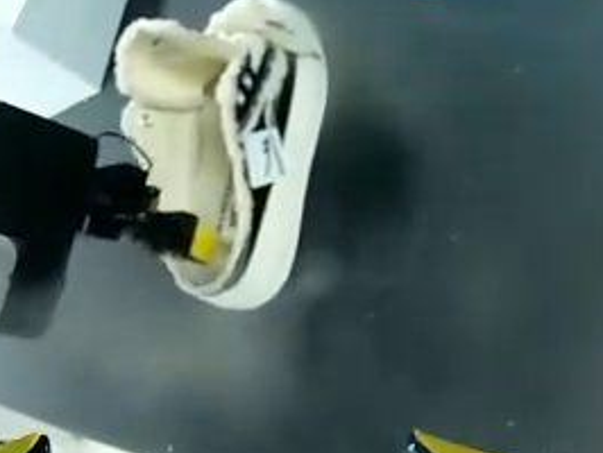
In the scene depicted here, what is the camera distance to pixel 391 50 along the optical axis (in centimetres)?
35.2

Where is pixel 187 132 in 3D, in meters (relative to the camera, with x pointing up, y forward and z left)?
(0.065, 0.315, 0.076)

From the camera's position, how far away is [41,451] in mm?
90

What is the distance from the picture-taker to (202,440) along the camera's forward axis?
1.010 feet

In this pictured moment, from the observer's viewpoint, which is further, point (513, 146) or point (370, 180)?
point (370, 180)

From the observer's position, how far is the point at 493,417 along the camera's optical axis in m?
0.235

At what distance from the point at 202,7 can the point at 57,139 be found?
342 millimetres

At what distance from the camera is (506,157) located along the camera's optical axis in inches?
11.12

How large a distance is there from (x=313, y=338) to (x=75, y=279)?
0.263 metres

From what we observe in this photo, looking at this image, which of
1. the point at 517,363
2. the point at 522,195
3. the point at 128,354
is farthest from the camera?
the point at 128,354

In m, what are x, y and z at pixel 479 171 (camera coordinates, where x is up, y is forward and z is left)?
(0.036, 0.288, -0.113)

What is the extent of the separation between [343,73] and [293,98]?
0.068 metres

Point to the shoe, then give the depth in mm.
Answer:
(248, 157), 300 mm

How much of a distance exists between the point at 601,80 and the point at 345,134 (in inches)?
7.53

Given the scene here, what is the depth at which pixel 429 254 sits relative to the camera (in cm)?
28.5

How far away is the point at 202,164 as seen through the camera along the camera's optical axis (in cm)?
31.7

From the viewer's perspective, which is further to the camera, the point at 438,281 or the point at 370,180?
the point at 370,180

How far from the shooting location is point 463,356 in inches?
10.02
